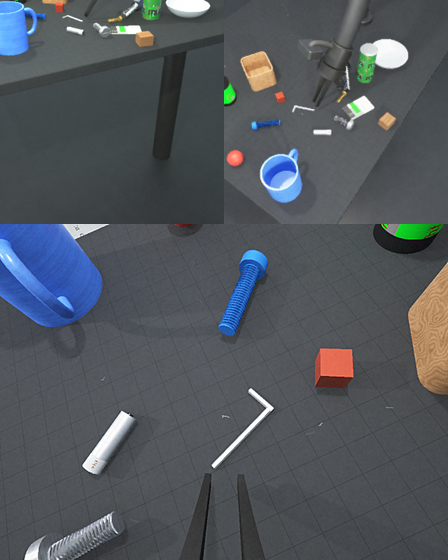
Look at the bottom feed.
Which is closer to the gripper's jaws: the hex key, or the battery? The hex key is the closer one.
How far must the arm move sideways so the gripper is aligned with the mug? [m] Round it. From here, 0.15 m left.
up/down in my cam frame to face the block Direction: up.
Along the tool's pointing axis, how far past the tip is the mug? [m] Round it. The mug: 0.07 m.
